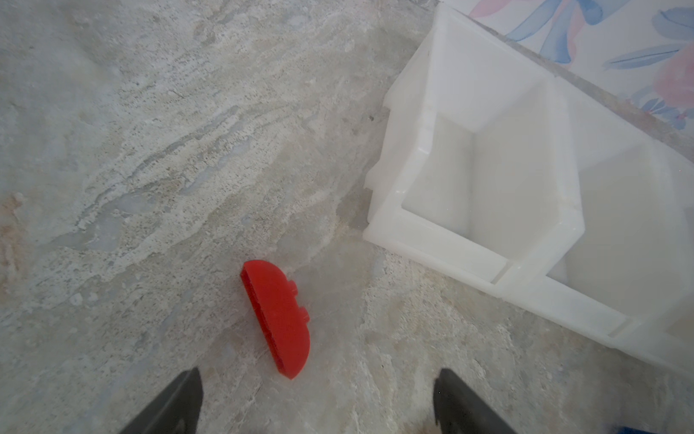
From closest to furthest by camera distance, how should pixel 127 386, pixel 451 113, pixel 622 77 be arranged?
pixel 127 386, pixel 451 113, pixel 622 77

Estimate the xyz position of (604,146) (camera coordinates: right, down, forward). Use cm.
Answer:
(24.9, -6.4, 31.1)

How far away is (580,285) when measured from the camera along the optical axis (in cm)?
29.9

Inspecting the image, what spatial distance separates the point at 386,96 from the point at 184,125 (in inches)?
7.26

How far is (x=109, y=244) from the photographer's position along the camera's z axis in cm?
15.9

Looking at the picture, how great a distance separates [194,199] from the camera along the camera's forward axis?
0.615 feet

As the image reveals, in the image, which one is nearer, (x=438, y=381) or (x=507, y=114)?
(x=438, y=381)

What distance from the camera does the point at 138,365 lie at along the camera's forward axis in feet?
0.481

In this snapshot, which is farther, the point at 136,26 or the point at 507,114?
the point at 507,114

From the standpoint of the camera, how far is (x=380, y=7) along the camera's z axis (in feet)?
1.134

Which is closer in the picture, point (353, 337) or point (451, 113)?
point (353, 337)

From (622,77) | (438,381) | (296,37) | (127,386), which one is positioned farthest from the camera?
(622,77)

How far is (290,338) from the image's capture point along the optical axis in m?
0.156

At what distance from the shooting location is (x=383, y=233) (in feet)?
0.650

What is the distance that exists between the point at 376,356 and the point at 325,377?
0.040 m

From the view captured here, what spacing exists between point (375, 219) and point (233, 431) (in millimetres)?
144

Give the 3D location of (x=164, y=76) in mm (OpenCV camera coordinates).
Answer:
(-140, -100, 207)

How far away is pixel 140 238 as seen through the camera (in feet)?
0.546

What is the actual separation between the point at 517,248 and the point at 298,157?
0.578 feet

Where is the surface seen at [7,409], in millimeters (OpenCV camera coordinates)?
(-162, 86, 120)

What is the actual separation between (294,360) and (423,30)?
37.3cm

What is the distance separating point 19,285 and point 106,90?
12.8cm

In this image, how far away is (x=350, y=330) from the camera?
0.667ft
